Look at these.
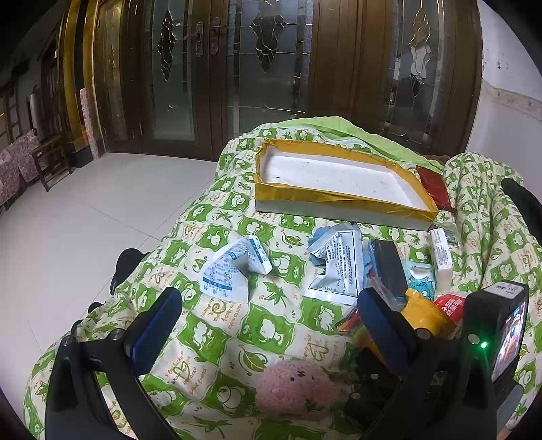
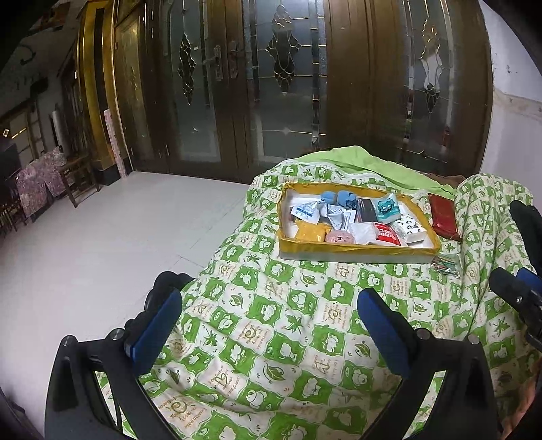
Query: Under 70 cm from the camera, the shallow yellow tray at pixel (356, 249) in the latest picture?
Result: Yes.
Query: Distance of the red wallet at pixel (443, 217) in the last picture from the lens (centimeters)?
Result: 36.5 cm or so.
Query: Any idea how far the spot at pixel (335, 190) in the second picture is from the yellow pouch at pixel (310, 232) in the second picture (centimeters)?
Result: Around 16.5 cm.
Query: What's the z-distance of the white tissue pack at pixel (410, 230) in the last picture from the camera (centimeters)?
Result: Close to 32.7 cm.
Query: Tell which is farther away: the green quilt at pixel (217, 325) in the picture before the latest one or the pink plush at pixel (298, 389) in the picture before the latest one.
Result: I think the green quilt.
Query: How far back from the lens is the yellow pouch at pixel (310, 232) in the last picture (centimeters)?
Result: It's about 33.7 cm away.
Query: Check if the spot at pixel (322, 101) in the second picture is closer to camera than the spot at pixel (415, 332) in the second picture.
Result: No.
